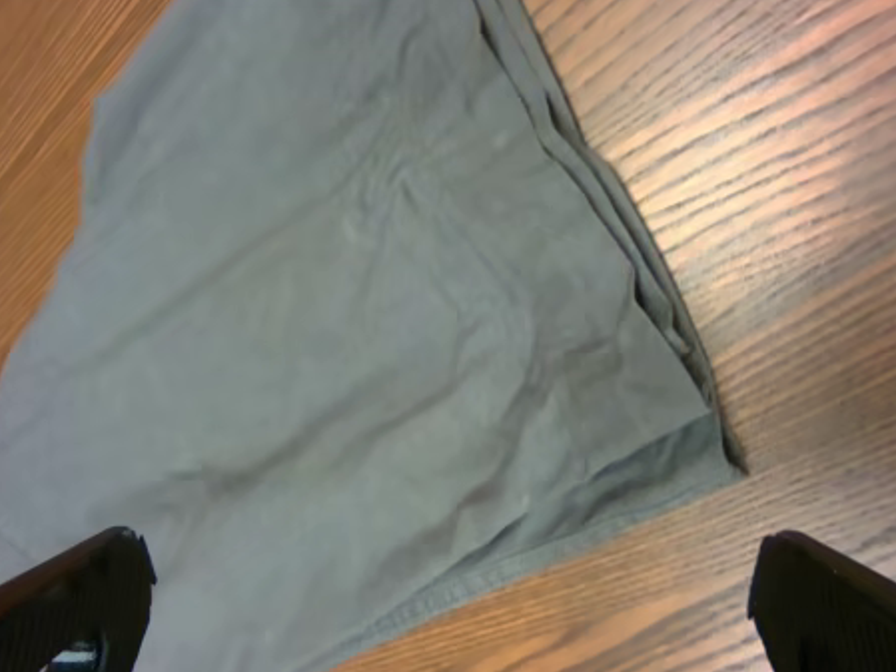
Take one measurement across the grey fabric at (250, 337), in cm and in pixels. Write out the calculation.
True span ≈ 33.1 cm
Edges: (126, 69), (388, 636)
Span in pixels = √((388 − 126)² + (636 − 69)²) = 625 px
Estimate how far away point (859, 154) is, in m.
0.210
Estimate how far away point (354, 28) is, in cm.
29.0
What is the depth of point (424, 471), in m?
0.296
